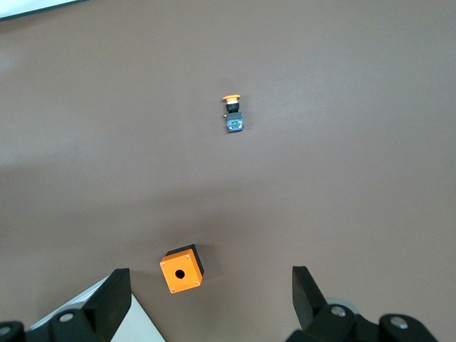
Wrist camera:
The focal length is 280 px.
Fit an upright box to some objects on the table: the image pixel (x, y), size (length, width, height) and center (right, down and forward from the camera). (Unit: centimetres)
1. yellow push button switch: [182, 269], [8.6, 8.1, 6.3], [-10.0, 21.8, 63.7] cm

